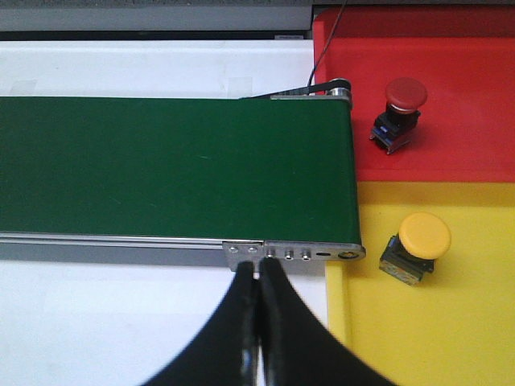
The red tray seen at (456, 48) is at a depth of 0.504 m.
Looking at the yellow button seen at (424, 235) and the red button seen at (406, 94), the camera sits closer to the yellow button.
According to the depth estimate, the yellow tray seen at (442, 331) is 0.338 m from the camera.
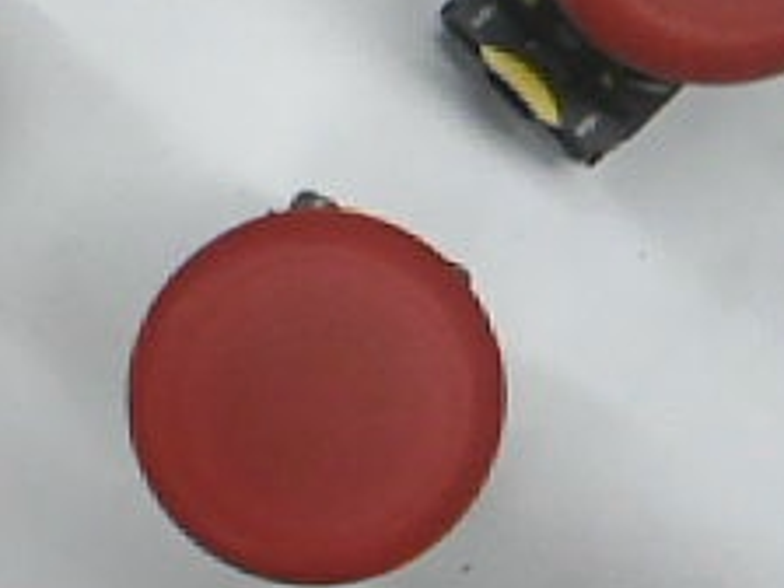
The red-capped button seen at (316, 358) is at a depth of 0.172 m.
